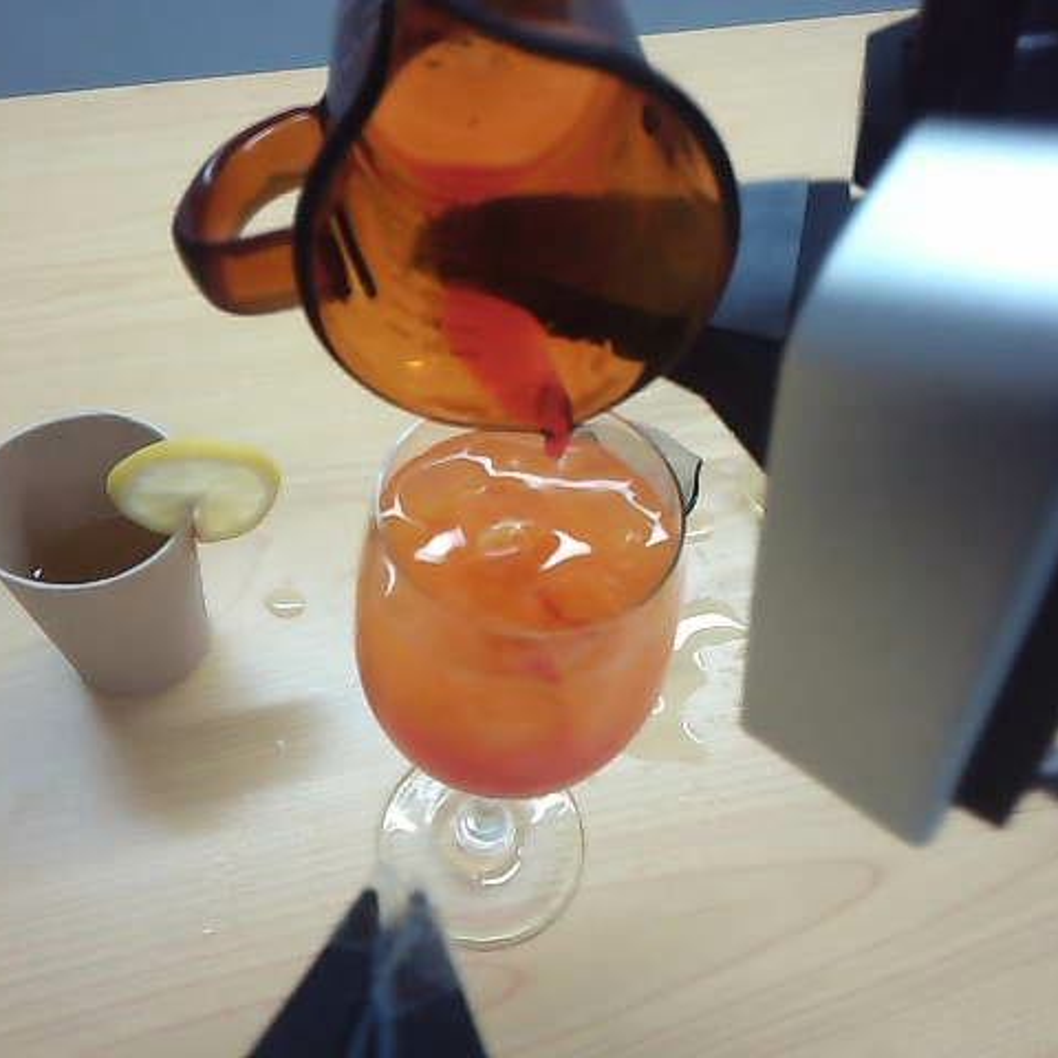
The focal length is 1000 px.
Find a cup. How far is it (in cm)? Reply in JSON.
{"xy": [512, 208], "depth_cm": 14.4}
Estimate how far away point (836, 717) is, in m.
0.098
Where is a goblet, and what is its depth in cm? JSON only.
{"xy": [512, 596], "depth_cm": 20.1}
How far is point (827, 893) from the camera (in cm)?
36.0
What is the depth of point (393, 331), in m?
0.149
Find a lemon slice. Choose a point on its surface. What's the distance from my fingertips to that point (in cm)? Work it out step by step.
Where the fingertips would meet: pixel (388, 932), depth ≈ 9.5 cm
Lemon slice: pixel (197, 479), depth ≈ 32.3 cm
Forward = object depth − fingertip depth = 32.3 − 9.5 = 22.8 cm
Right of the fingertips ≈ -8.4 cm
Down from the fingertips ≈ -5.5 cm
Straight-line distance = √(forward² + right² + down²) = √(22.8² + (-8.4)² + (-5.5)²) = 24.9 cm
